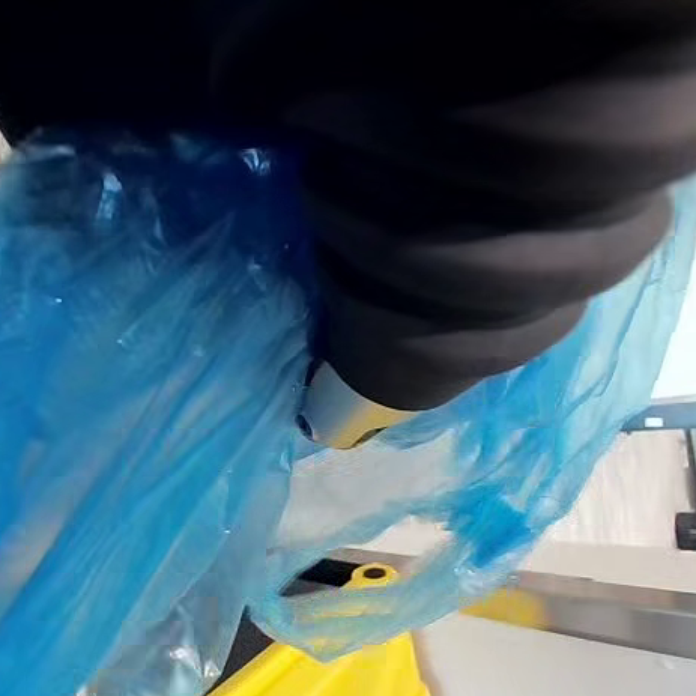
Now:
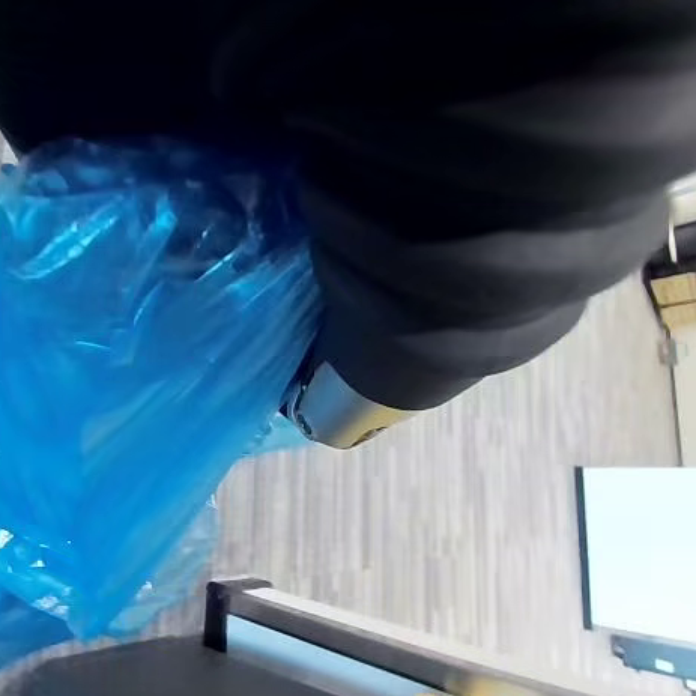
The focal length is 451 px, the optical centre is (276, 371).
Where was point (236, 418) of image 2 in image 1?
moved
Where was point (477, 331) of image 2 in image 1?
on the gripper
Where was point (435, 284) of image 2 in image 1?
on the gripper
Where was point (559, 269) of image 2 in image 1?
on the gripper
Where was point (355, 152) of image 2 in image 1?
on the gripper
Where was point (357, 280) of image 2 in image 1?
on the gripper
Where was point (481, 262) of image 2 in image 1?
on the gripper
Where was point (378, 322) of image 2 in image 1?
on the gripper
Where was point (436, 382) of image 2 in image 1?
on the gripper
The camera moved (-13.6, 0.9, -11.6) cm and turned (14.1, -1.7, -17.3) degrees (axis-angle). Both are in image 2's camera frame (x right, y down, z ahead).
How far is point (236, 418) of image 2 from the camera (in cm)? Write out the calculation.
Same point in image 1: it moved, so can't triangulate
Depth ≈ 11.3 cm
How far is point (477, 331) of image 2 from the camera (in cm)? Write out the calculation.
Same point in image 1: it moves with the camera, so can't triangulate
Depth ≈ 7.6 cm
